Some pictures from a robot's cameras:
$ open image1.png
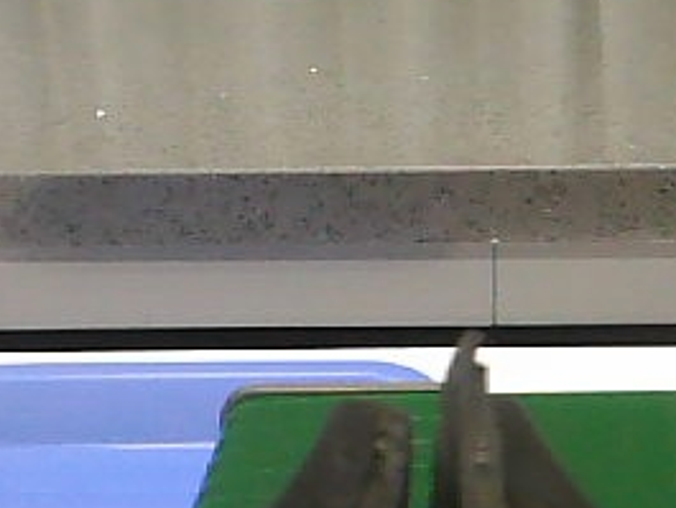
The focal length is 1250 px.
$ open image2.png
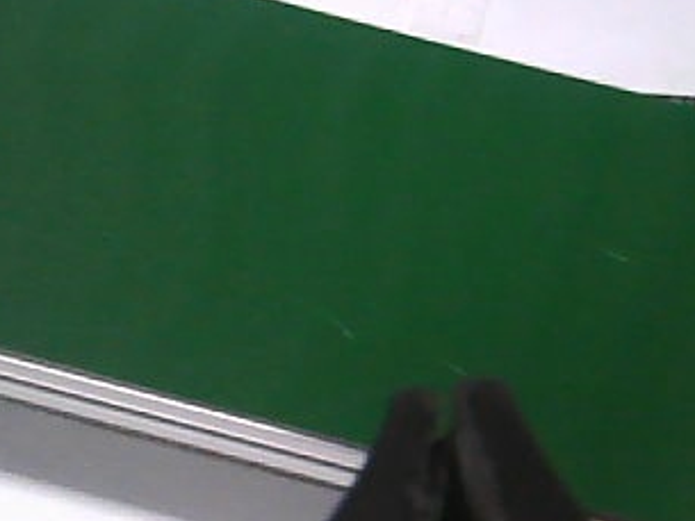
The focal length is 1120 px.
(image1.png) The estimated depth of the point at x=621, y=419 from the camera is 41.9 centimetres.
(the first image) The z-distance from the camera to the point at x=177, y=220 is 63.0 centimetres.
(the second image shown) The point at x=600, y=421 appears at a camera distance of 28.9 centimetres.
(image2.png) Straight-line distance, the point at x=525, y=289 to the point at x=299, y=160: 7.7 centimetres.
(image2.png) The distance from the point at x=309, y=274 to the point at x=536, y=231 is 6.8 centimetres.
